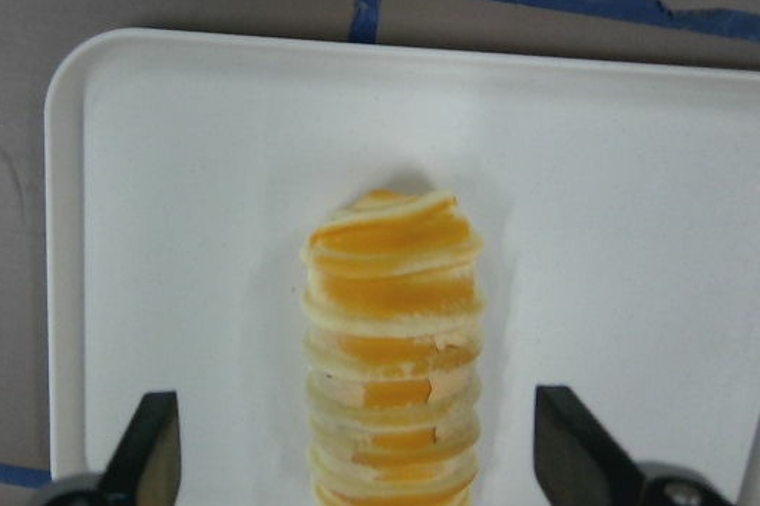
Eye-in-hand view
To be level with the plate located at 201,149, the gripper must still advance 10.3 cm.
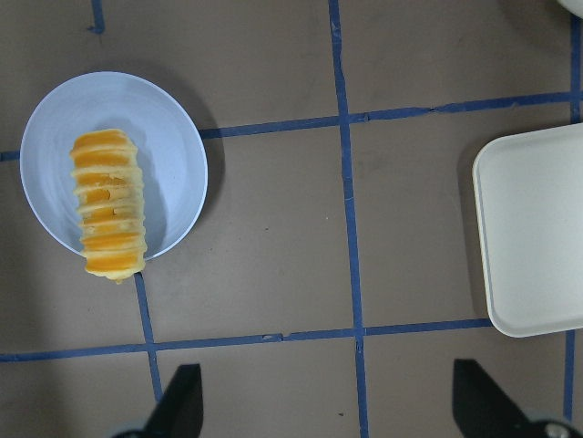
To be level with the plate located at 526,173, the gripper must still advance 29.6 cm.
